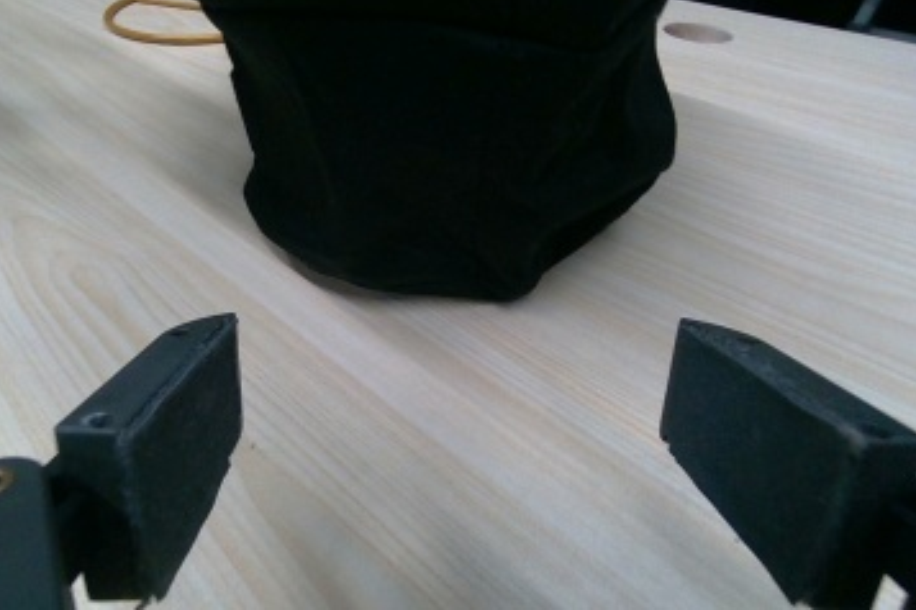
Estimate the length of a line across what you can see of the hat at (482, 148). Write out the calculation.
Actual size ≈ 15.1 cm
Edge pixels: (252, 148), (673, 148)
Apparent size = 673 - 252 = 421 px
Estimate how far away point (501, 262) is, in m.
0.182
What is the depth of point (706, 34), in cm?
39.6
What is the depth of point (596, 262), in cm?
21.1
